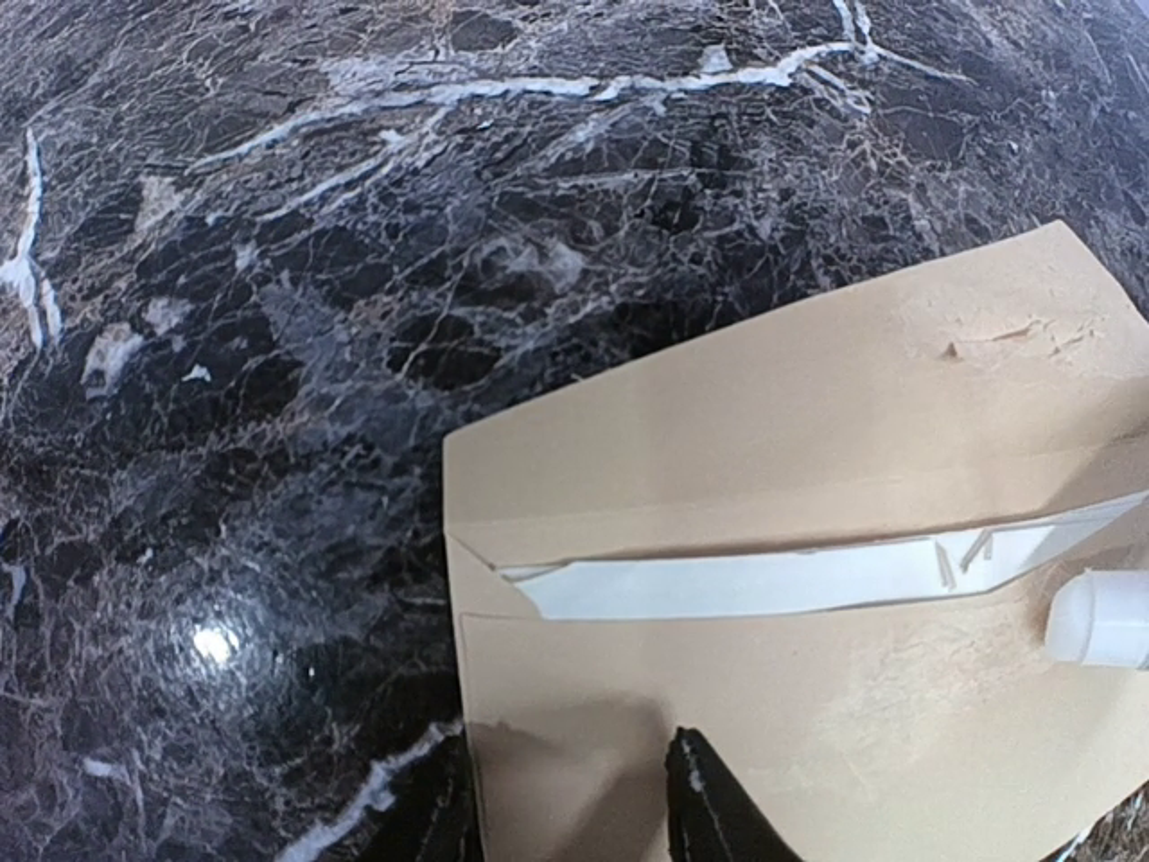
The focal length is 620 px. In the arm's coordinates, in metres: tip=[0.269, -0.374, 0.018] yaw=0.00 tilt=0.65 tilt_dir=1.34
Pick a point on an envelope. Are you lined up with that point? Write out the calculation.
Envelope: pixel (963, 390)
Where the gripper would land if it went straight down: (572, 756)
Offset right in the picture ≈ 0.084 m
Offset up in the picture ≈ 0.064 m
Picture right, in the arm's axes = (cos(yaw), sin(yaw)) = (cos(0.00), sin(0.00)) = (1.000, 0.000)
Picture up, in the arm's axes = (-sin(yaw), cos(yaw)) = (0.000, 1.000)
Move = offset right × picture right + offset up × picture up = 0.084 × (1.000, 0.000) + 0.064 × (0.000, 1.000) = (0.084, 0.064) m
Target = tip + move = (0.269, -0.374) + (0.084, 0.064) = (0.353, -0.310) m
Length of the move = √(0.084² + 0.064²) = 0.106 m
Lined up (within 0.02 m)? 0.106 ≥ 0.02, so no
